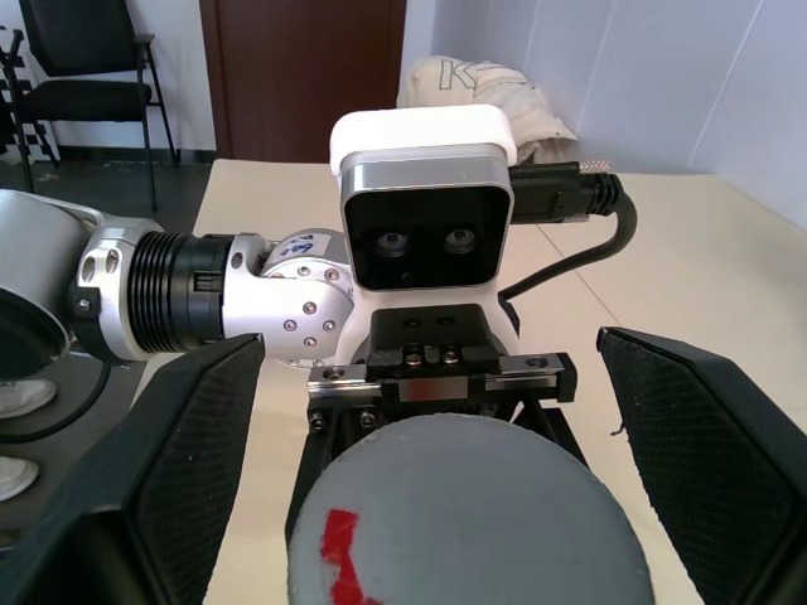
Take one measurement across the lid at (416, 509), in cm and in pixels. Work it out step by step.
Actual span ≈ 4.7 cm
Edges: (301, 509), (622, 509)
Apparent span = 622 - 301 = 321 px
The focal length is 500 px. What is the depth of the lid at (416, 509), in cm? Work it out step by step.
Depth = focal length · actual span / apparent span = 500 · 4.7 / 321 = 7.3 cm
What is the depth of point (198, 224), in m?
0.499
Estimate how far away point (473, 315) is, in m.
0.145
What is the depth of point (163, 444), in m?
0.061
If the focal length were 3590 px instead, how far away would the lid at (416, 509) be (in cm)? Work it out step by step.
Depth = focal length · actual span / apparent span = 3590 · 4.7 / 321 = 52.6 cm
